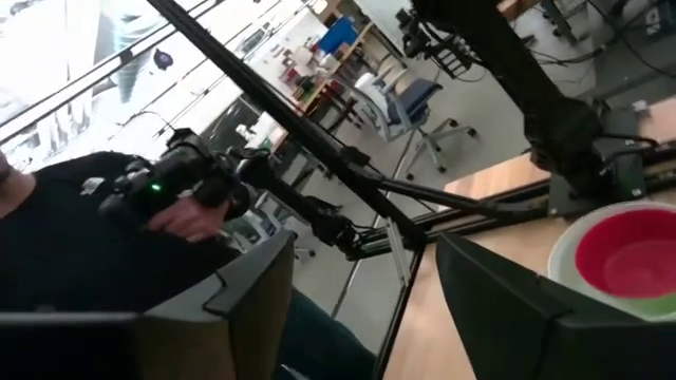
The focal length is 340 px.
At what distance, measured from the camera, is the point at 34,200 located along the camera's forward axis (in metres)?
0.661

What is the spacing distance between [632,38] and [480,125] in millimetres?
1049

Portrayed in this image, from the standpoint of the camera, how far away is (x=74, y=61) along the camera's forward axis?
2.609 meters

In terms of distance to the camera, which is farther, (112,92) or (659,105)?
(112,92)

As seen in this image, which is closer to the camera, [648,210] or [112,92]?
[648,210]

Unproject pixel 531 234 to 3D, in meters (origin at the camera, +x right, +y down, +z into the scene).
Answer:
(0.330, 0.078, 0.577)

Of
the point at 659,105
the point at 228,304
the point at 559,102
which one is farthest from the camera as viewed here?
the point at 659,105

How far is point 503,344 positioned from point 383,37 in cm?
538.7

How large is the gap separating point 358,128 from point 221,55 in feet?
13.907

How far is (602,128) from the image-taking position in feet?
1.493

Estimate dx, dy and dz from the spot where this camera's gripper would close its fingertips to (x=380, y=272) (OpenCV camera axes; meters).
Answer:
(0.299, 0.568, 2.286)

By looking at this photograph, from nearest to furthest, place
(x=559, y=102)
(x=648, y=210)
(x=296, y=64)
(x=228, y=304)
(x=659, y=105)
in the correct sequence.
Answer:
(x=228, y=304), (x=648, y=210), (x=559, y=102), (x=659, y=105), (x=296, y=64)

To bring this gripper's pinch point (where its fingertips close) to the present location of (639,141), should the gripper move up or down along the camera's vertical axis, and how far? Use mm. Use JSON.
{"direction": "up", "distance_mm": 85}

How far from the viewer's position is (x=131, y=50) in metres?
2.683

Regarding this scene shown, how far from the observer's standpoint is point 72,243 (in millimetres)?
627

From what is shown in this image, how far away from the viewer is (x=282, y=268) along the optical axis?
0.091 meters

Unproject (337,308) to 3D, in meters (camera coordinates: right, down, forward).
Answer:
(0.008, 0.876, 2.504)

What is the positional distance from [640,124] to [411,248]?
46.9cm

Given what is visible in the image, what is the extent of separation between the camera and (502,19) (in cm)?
40.6

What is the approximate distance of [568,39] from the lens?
217.2 centimetres

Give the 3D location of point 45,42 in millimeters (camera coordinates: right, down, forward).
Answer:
(-1922, -965, 2255)

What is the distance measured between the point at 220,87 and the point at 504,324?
197.15 inches

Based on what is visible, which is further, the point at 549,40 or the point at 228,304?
the point at 549,40

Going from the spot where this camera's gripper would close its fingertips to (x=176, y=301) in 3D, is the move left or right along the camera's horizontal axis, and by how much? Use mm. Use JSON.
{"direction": "left", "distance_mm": 40}

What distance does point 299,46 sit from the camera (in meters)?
4.660

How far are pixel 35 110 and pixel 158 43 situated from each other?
42.17 inches

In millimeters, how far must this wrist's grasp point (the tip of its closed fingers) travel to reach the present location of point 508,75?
417
